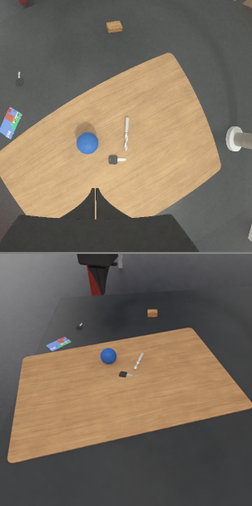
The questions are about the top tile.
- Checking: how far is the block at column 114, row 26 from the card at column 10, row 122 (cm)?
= 42.2
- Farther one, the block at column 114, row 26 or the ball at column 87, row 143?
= block
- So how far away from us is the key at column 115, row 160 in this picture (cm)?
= 41.2
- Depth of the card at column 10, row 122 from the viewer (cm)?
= 36.4
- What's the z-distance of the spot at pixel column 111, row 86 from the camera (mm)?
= 416
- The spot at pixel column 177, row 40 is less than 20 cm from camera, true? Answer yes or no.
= No.
